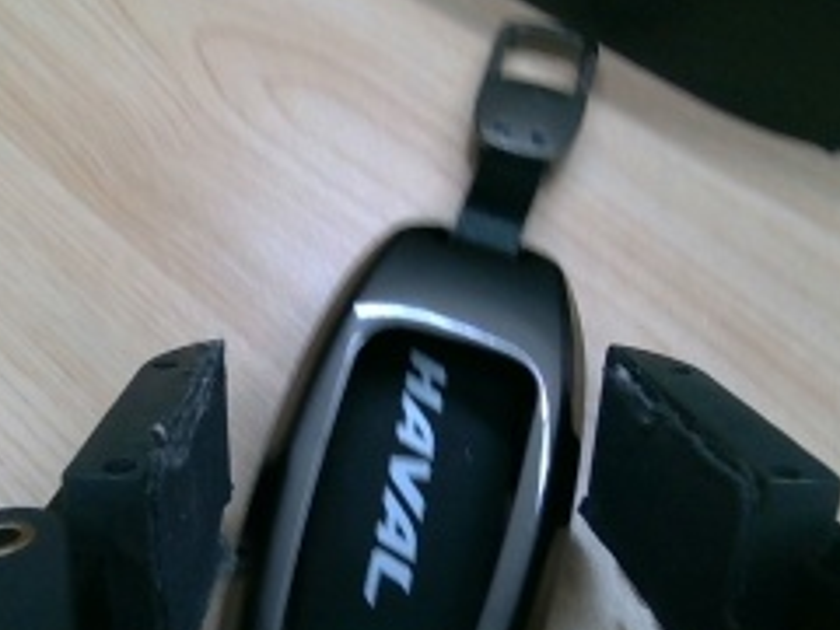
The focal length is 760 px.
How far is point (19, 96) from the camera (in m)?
0.150
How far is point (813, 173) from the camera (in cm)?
14.7
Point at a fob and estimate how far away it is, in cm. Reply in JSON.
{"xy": [407, 512], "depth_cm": 9.7}
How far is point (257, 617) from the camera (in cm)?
7.9
